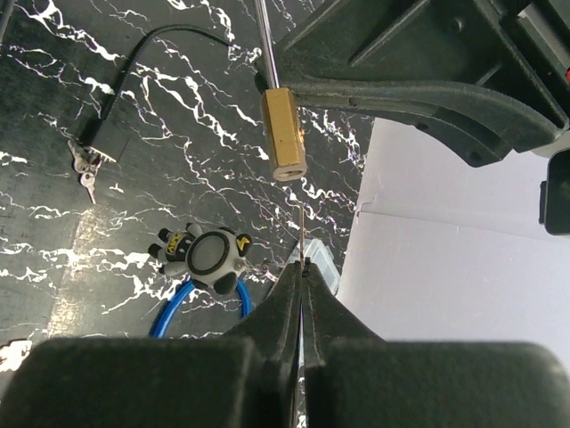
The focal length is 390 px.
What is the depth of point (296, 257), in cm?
69.9
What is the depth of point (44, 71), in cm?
34.0
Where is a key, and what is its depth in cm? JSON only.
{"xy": [86, 178], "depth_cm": 38.0}
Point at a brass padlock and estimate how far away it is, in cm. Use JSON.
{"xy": [285, 147], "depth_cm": 12.5}
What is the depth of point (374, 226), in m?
0.894
